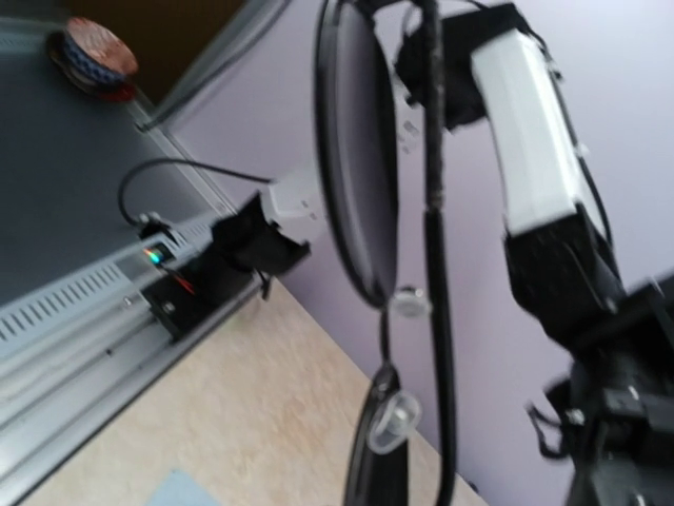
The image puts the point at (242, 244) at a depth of 55.9cm.
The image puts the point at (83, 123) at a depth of 67.3cm.
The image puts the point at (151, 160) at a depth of 73.8cm.
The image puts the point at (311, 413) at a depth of 64.4cm.
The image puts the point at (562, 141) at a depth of 34.8cm.
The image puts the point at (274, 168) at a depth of 81.3cm.
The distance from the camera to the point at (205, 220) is 75.5cm.
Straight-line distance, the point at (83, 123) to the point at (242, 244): 31.2cm.
